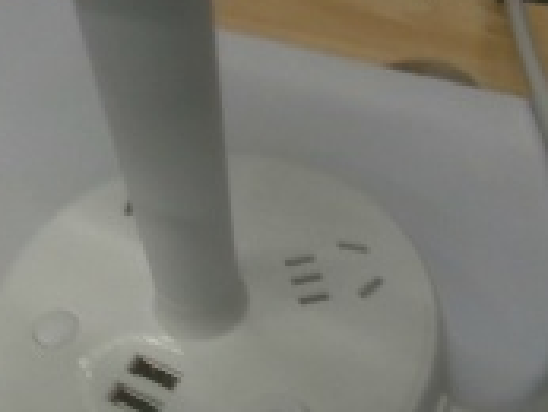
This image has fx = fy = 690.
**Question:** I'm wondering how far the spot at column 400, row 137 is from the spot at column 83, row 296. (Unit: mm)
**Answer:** About 137 mm apart.

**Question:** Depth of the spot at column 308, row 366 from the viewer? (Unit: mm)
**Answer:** About 162 mm from the camera.

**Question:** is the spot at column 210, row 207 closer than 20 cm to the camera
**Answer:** Yes

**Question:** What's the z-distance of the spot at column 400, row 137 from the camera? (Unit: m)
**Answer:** Maybe 0.26 m.

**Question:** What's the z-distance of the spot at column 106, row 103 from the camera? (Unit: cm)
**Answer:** I'd say 13 cm.

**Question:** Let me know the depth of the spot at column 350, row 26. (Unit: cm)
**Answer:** Approximately 35 cm.

